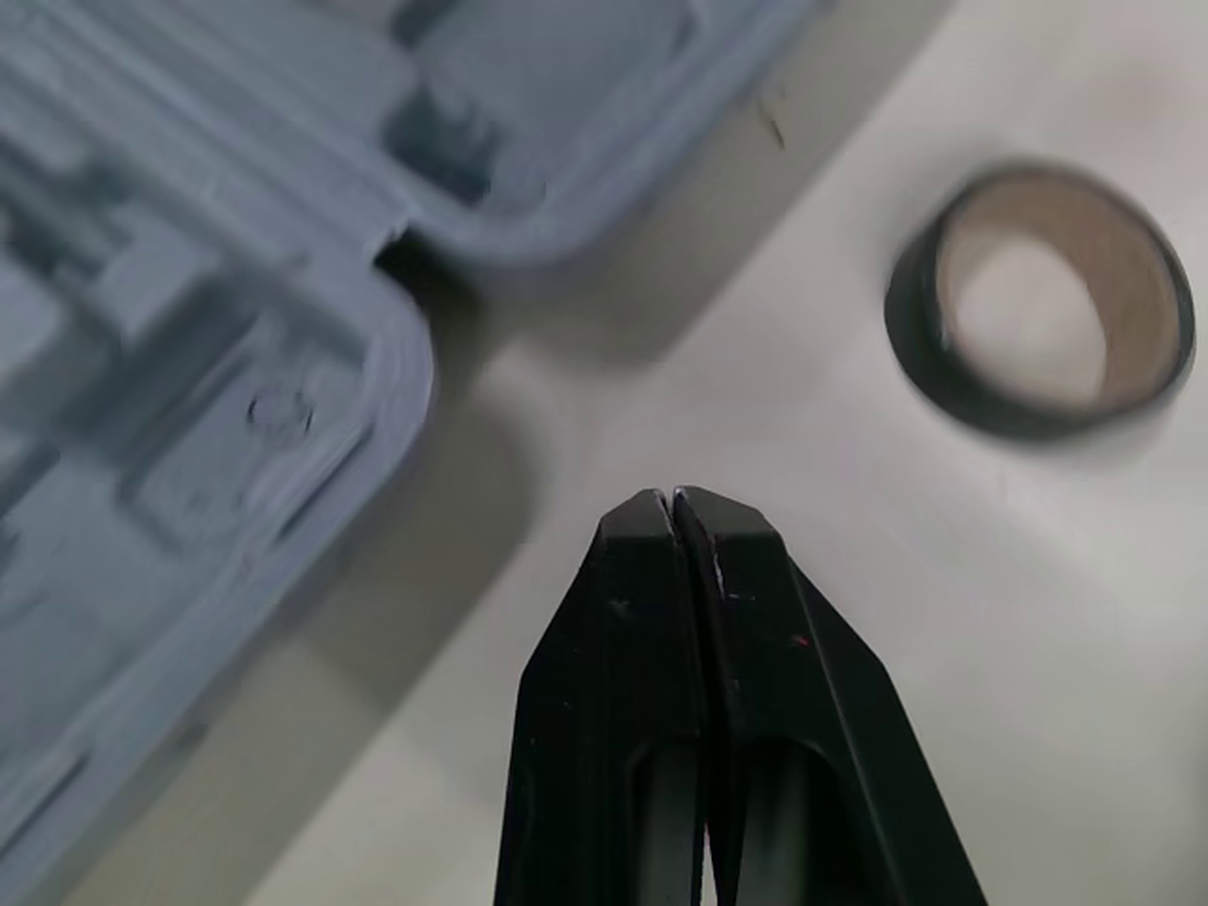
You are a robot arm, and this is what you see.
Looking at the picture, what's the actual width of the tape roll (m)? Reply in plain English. Side to side, the width of the tape roll is about 0.042 metres.
